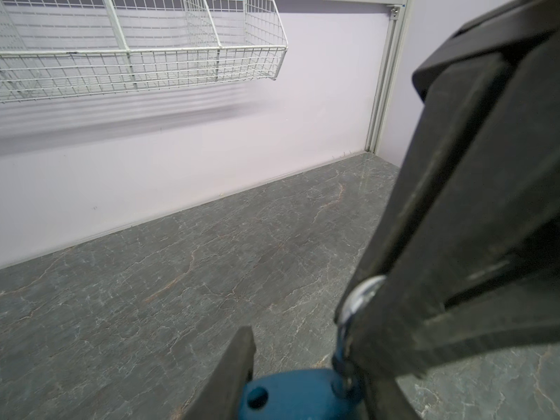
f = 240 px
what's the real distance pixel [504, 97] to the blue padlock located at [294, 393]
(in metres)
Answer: My estimate is 0.088 m.
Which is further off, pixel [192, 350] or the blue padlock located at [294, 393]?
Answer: Pixel [192, 350] lies farther out.
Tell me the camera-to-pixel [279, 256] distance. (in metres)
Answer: About 0.446 m.
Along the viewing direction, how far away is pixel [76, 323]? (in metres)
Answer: It's roughly 0.363 m from the lens.
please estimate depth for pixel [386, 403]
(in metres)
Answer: It's 0.059 m away.
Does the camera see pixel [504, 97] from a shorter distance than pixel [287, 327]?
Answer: yes
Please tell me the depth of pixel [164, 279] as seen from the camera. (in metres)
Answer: Roughly 0.416 m.
